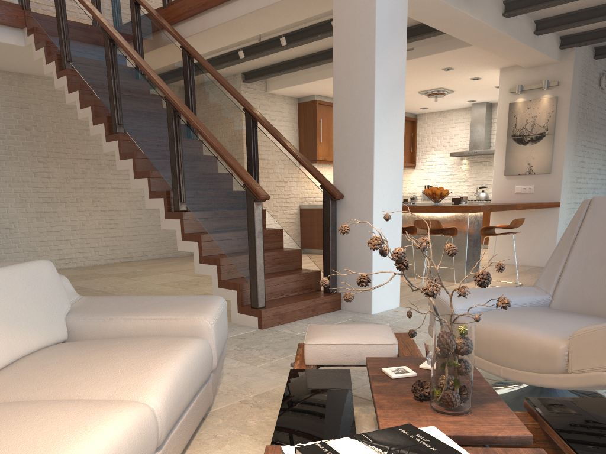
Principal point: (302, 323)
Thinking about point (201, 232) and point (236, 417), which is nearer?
point (236, 417)

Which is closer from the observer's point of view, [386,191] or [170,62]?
[386,191]

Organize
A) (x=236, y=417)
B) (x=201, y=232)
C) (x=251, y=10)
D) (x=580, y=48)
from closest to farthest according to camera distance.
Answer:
(x=236, y=417) → (x=201, y=232) → (x=251, y=10) → (x=580, y=48)

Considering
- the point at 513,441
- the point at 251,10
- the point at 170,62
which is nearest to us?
the point at 513,441

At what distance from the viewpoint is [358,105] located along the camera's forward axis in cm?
430

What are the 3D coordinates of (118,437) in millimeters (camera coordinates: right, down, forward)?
(-490, 303, 1367)

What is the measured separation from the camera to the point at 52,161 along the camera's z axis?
7.94 metres

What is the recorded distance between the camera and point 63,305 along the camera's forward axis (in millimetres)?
2438

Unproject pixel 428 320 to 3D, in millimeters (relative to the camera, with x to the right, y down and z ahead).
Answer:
(1056, -20, 4334)

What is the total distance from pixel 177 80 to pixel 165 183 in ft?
5.36

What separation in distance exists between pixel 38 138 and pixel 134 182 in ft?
12.5

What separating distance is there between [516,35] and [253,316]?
15.1 ft

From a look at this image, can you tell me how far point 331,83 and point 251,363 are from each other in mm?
6479

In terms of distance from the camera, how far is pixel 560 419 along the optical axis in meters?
1.56

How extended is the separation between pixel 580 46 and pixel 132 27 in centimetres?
579

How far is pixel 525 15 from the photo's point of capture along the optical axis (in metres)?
5.94

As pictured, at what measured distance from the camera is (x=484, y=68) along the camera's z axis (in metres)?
7.46

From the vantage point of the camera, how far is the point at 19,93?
7.48m

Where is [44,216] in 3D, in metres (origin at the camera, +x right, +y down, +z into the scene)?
(-4.00, -1.65, 7.97)

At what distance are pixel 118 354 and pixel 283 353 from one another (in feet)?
5.29

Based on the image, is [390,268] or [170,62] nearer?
[390,268]

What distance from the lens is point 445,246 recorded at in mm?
1376

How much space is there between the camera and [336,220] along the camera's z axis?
4.67m
